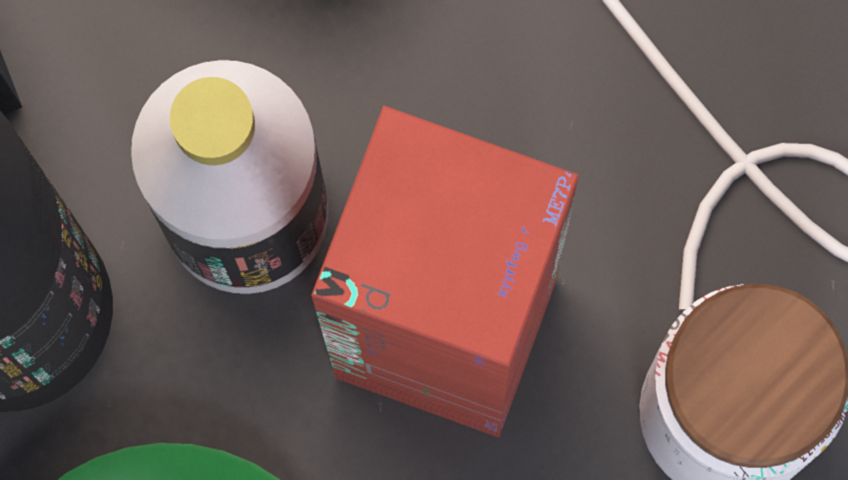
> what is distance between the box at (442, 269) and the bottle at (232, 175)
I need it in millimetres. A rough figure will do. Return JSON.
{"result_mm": 107}
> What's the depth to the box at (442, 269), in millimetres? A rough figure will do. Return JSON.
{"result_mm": 959}
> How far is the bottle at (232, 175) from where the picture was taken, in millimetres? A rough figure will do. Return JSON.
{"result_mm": 1026}
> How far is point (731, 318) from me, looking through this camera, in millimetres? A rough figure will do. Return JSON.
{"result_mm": 1046}
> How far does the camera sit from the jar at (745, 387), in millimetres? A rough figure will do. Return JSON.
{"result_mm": 1041}
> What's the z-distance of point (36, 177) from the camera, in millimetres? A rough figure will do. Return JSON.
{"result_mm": 961}
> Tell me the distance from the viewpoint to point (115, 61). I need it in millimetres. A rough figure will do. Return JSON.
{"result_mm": 1188}
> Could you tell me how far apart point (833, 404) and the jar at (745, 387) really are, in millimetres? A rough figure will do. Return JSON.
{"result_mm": 33}
